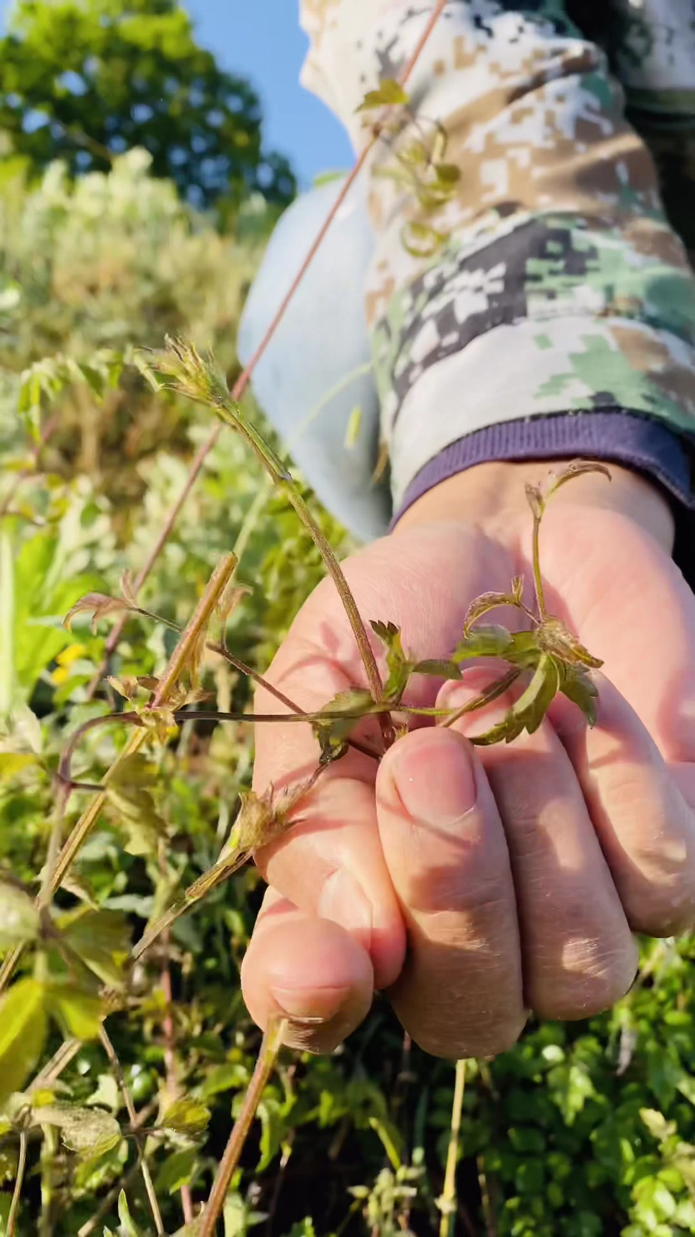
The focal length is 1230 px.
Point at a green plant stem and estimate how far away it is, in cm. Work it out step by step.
Position in the image: (307, 522)
Edge pixels: (218, 388), (379, 696)
Size in the image = √((379 - 218)² + (696 - 388)²) = 348 px
Actual size ≈ 5.8 cm
Distance = focal length · actual size / size in the image = 1230 · 5.8 / 348 = 20.5 cm
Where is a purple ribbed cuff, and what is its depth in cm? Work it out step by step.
Position in the image: (567, 441)
Edge pixels: (418, 473), (685, 446)
Size in the image = √((685 - 418)² + (473 - 446)²) = 268 px
Actual size ≈ 7.6 cm
Distance = focal length · actual size / size in the image = 1230 · 7.6 / 268 = 34.9 cm
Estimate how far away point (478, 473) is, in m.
0.35
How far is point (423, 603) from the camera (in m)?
0.27
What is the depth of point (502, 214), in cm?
40.2
